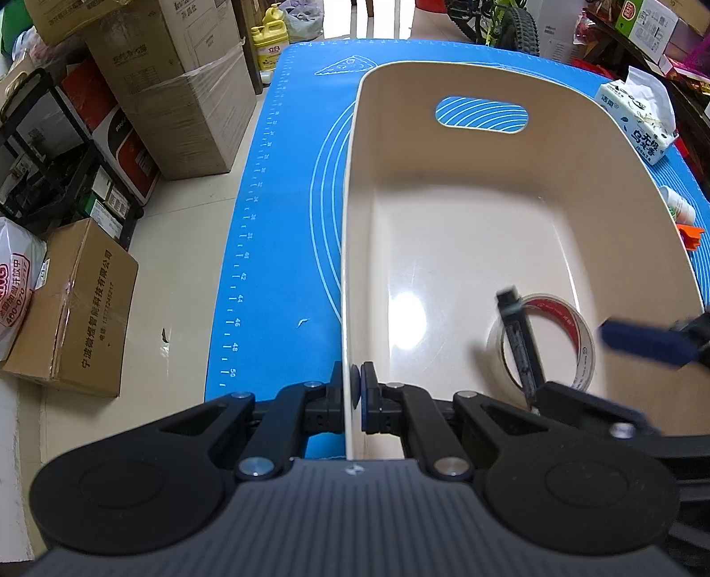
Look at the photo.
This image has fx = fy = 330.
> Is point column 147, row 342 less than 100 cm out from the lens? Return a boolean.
true
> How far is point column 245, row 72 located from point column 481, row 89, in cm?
103.6
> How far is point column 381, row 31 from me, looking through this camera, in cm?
139.6
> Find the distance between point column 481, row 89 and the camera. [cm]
20.9
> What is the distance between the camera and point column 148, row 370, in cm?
68.6
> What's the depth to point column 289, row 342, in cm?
23.8
